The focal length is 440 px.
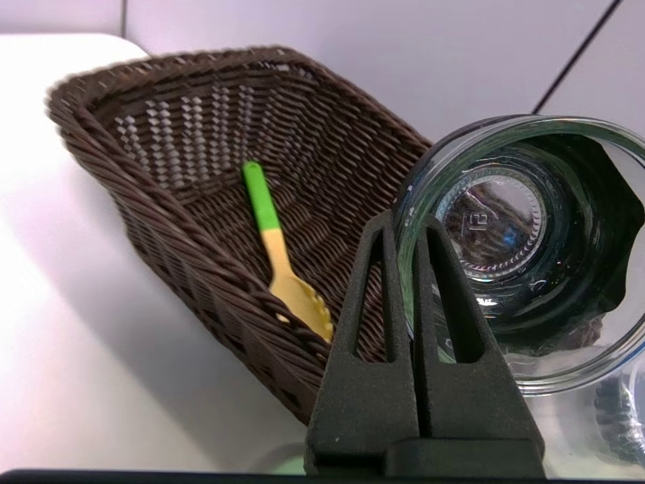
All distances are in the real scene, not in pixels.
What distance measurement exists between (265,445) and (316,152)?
0.702 ft

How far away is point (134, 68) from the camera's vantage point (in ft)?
0.83

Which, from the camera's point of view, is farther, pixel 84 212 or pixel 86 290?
pixel 84 212

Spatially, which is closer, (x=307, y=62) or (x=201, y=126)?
(x=201, y=126)

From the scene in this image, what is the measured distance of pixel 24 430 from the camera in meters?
0.21

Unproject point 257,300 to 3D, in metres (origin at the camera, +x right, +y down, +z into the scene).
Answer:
(-0.025, 0.023, 0.177)

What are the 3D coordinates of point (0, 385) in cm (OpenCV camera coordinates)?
(-15.0, 6.7, 21.6)

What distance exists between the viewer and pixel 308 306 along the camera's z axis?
27.8 cm

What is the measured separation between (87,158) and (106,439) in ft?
0.43

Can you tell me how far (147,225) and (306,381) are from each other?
9.4 cm

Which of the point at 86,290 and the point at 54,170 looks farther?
the point at 54,170

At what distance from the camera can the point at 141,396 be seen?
231 millimetres

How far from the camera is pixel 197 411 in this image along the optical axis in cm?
23.5

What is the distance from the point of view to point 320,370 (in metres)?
0.16

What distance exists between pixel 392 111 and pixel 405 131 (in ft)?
0.08

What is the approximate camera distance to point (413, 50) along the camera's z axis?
0.959ft

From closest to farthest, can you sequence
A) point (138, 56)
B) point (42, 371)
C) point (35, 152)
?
point (42, 371) → point (35, 152) → point (138, 56)

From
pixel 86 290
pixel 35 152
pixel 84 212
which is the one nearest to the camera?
pixel 86 290

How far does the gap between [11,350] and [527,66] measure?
320mm

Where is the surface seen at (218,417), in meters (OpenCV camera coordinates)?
(-0.055, 0.093, 0.236)

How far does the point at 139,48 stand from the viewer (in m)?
0.48

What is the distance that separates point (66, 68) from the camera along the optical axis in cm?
41.1

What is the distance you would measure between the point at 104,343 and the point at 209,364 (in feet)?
0.18
